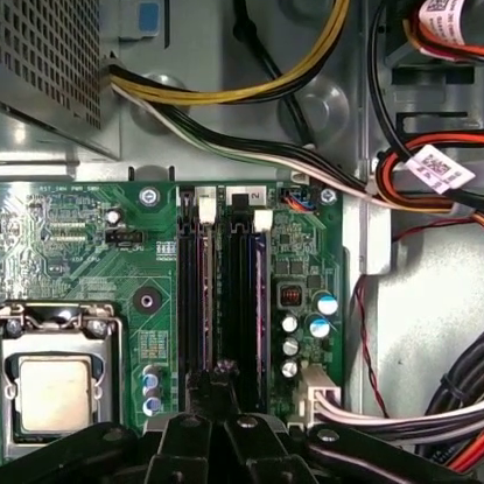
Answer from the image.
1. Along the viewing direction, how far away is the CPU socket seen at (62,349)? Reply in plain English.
Looking through the camera, the CPU socket seen at (62,349) is about 7.4 inches away.
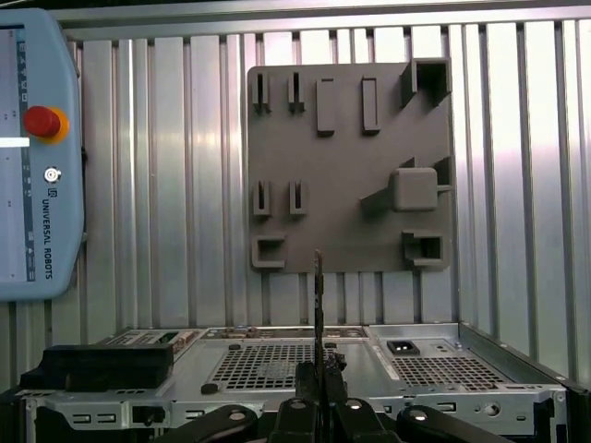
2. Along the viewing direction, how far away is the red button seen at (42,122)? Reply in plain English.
Looking through the camera, the red button seen at (42,122) is about 13.5 inches away.
